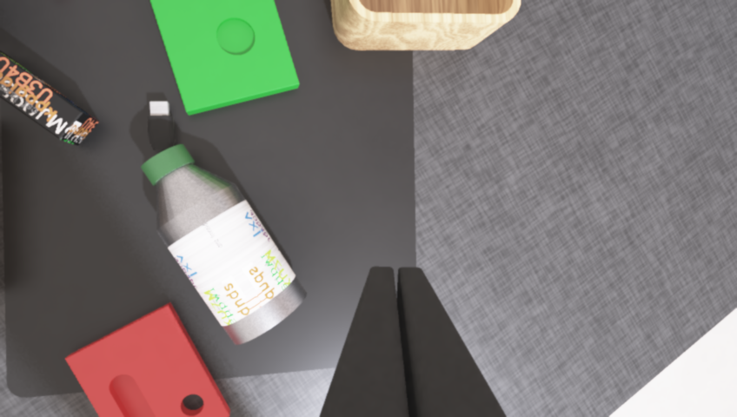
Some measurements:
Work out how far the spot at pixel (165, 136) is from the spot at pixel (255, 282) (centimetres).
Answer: 12.0 cm
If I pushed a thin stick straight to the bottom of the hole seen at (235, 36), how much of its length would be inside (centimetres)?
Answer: 0.4 cm
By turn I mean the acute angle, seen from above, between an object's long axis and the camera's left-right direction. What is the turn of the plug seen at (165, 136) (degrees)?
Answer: 86 degrees
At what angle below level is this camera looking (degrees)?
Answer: 76 degrees
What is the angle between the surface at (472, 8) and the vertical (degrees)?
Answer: 90 degrees
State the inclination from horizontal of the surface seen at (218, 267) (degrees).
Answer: 13 degrees
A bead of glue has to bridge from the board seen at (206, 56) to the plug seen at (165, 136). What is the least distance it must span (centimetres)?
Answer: 1.0 cm
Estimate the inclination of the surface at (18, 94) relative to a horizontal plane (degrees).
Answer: 0 degrees
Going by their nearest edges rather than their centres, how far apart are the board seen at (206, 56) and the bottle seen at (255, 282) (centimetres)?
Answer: 2.7 cm
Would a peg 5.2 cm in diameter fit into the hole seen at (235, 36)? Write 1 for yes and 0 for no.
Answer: 0
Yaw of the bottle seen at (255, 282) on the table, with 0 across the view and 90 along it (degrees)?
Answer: 57 degrees
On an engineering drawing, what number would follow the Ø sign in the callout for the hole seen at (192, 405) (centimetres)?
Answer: 1.5 cm
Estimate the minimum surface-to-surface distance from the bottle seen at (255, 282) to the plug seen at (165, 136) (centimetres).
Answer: 0.7 cm
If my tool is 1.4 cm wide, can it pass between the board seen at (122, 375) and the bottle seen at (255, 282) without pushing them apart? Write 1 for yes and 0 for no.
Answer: 1
